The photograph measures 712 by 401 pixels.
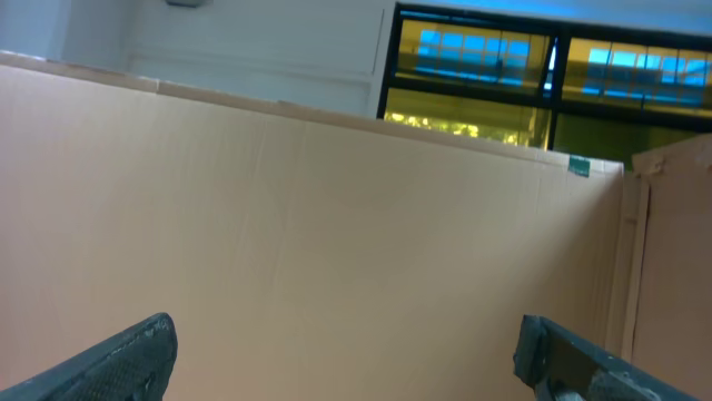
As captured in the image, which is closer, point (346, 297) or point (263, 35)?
point (346, 297)

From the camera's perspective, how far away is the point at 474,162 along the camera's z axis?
31.38 inches

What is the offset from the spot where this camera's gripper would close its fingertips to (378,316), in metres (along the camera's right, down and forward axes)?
(0.057, 0.219, 0.685)

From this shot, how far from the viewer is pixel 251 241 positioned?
798 mm

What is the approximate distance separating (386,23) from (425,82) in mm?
552

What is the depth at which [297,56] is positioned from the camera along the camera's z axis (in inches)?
107.23

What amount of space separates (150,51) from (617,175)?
309.9 centimetres

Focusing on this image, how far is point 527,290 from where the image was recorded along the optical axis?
0.775 m

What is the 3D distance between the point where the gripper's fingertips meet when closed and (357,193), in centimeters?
70.5

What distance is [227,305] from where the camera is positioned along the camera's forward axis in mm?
790

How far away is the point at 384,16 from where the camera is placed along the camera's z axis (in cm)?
274.3

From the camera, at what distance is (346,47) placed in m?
2.725

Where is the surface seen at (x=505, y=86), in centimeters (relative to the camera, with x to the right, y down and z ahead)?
(113.0, -83.4, 264.9)

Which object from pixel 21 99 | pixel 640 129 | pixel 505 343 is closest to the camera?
pixel 505 343

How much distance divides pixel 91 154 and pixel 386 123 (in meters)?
0.676

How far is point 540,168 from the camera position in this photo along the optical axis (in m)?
0.793

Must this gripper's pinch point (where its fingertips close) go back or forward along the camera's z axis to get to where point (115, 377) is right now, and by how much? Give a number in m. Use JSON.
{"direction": "back", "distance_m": 0.024}

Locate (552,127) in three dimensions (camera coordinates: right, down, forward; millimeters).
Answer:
(1435, -516, 2573)

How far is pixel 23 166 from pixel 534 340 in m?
1.087

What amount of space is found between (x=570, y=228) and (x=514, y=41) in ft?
7.780

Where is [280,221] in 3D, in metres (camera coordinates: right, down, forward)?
(-0.158, 0.048, 0.799)

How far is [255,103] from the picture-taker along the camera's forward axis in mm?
818

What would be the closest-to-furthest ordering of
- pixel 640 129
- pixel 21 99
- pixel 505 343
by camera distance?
pixel 505 343 → pixel 21 99 → pixel 640 129

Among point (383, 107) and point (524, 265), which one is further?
point (383, 107)

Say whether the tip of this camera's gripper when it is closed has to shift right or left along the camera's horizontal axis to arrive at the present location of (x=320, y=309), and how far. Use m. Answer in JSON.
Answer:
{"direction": "left", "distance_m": 0.068}

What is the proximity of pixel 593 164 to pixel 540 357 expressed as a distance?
2.838 ft
